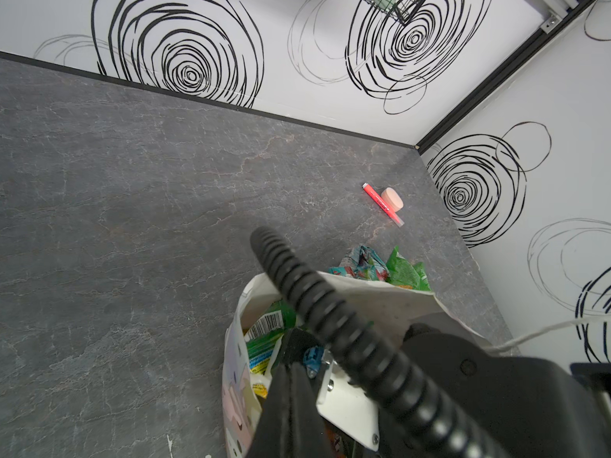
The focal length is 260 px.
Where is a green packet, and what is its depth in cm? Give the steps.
Location: (408, 275)
Edge pixels: (387, 261), (428, 282)
Span in the image = sqrt((428 - 387)^2 + (282 - 261)^2) = 46 px
Real span ≈ 9.0 cm
Depth = focal length * real span / span in the image = 260 * 9.0 / 46 = 50.9 cm
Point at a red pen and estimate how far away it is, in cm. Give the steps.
Location: (372, 193)
Edge pixels: (363, 183), (402, 225)
Span in the image = sqrt((402 - 363)^2 + (225 - 183)^2) = 57 px
Real span ≈ 13.6 cm
Depth = focal length * real span / span in the image = 260 * 13.6 / 57 = 62.0 cm
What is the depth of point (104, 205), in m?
0.375
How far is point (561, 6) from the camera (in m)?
0.574
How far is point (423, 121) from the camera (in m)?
0.825
